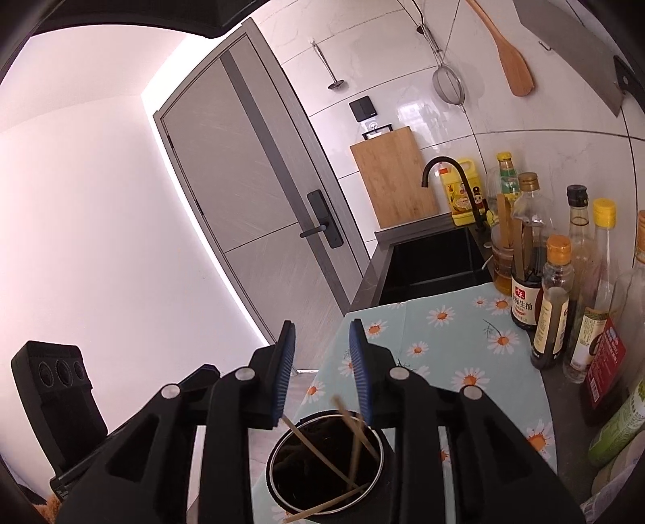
Operator: How far into the scene is the pale blue cloth seen at (464, 323), counting from the camera? No need to be exact. Answer in a sentence.
Robot: The photo places the pale blue cloth seen at (464, 323) at a depth of 16 inches.
Operator: The spot at pixel (118, 306) is how far from the camera? No need to be exact. Answer in a sentence.
Robot: The spot at pixel (118, 306) is at a depth of 36 inches.
Operator: What's the distance from my viewpoint to the spot at pixel (263, 460)? No need to be exact. Answer in a sentence.
Robot: The spot at pixel (263, 460) has a depth from the camera of 45 inches.
